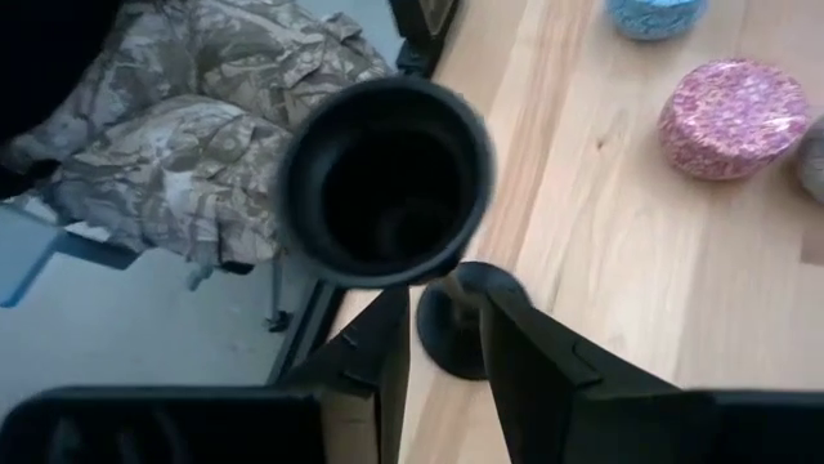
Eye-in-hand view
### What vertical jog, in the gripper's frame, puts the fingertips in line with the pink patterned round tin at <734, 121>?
1.3 in up

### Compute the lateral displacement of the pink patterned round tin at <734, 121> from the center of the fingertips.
6.2 in right

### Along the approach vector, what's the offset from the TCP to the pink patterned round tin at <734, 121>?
5.0 in

